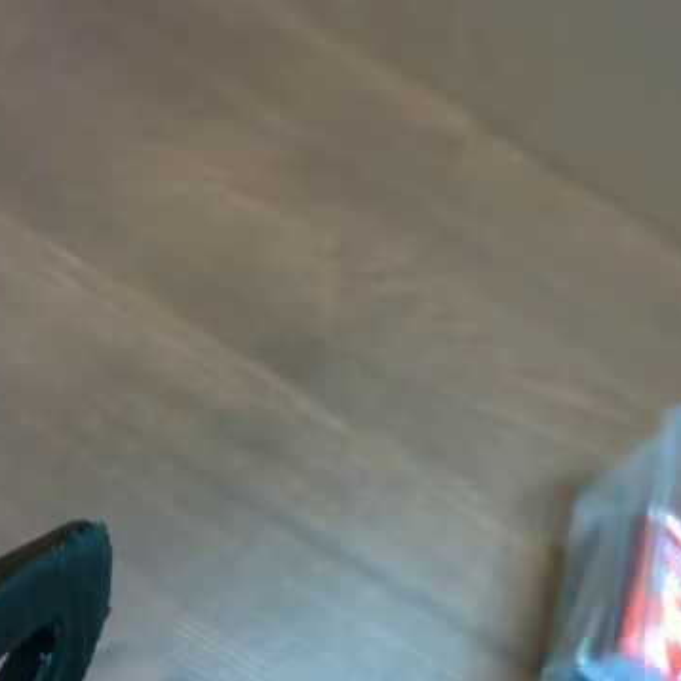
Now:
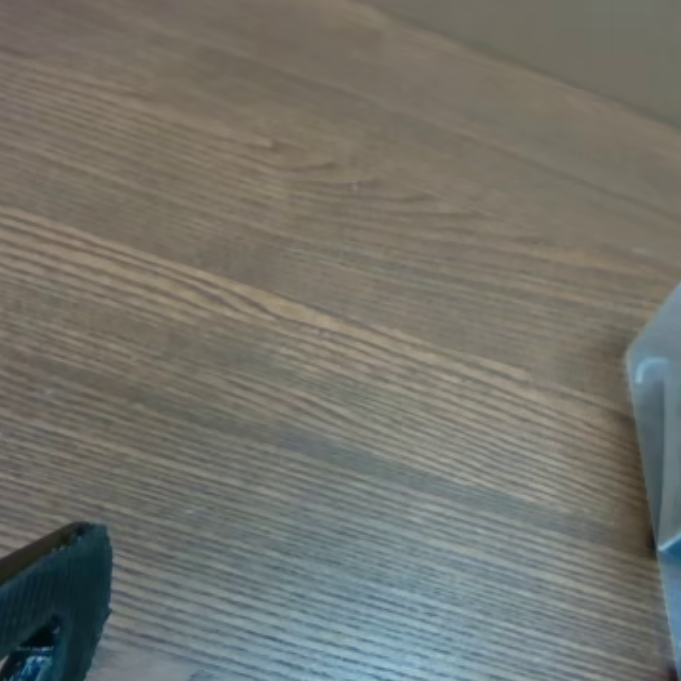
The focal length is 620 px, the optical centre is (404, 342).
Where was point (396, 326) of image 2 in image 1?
[392, 436]
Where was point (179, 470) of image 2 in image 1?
[198, 528]
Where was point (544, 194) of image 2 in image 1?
[560, 328]
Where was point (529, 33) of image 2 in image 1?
[598, 160]
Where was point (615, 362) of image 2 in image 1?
[566, 500]
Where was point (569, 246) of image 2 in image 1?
[566, 382]
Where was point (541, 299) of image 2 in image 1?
[522, 431]
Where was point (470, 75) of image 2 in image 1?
[532, 193]
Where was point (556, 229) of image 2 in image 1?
[559, 364]
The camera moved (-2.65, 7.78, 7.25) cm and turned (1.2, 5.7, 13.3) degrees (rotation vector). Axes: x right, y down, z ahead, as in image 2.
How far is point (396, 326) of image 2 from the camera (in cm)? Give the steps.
Same point in image 1: (392, 436)
Lens distortion: small
Corrected for the turn = (392, 436) rotated by (-1.2, -5.7, -13.3) degrees = (354, 457)
Parallax in y = 457 - 326 = 131 px
Pixels from centre = 457 - 342 = 115 px
Depth = (focal length · move down - pixels from centre · move ahead) / parallax = (620 · 7.78 - 115 · 7.25) / 131 = (4823.6 - 833.75) / 131 = 3989.85 / 131 = 30.5 cm
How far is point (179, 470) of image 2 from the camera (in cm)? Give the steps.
Same point in image 1: (198, 528)
Lens distortion: small
Corrected for the turn = (198, 528) rotated by (-1.2, -5.7, -13.3) degrees = (179, 601)
Parallax in y = 601 - 470 = 131 px
Pixels from centre = 601 - 342 = 259 px
Depth = (focal length · move down - pixels from centre · move ahead) / parallax = (620 · 7.78 - 259 · 7.25) / 131 = (4823.6 - 1877.75) / 131 = 2945.85 / 131 = 22.5 cm
